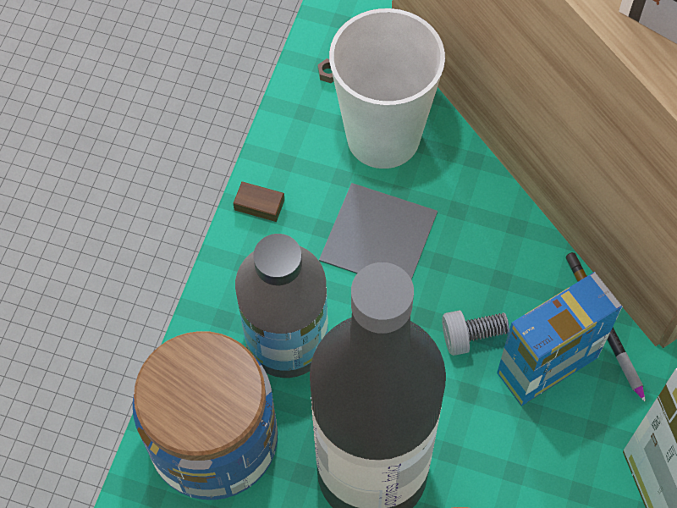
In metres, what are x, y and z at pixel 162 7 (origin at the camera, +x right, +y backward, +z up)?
(-0.300, -2.195, 0.420)

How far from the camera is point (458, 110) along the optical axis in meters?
1.010

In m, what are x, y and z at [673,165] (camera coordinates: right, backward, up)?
(0.199, -0.768, 0.053)

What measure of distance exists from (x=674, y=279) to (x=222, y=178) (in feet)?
4.195

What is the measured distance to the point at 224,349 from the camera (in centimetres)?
82.0

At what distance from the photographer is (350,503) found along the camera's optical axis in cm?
83.1

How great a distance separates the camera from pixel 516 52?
2.848ft

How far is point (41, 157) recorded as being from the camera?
2.069 m

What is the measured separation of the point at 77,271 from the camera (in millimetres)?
1981

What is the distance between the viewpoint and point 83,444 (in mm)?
1860

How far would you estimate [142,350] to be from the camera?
6.311ft

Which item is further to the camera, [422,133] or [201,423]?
[422,133]

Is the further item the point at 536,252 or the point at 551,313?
the point at 536,252

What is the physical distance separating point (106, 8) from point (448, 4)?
4.529 feet

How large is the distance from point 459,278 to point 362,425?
0.274 meters

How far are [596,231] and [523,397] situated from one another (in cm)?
12.8

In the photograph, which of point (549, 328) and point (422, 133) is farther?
point (422, 133)

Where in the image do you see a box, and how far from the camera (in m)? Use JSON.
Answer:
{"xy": [558, 338], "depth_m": 0.826}

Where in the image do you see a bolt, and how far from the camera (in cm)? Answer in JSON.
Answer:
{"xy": [470, 329], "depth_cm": 90.8}
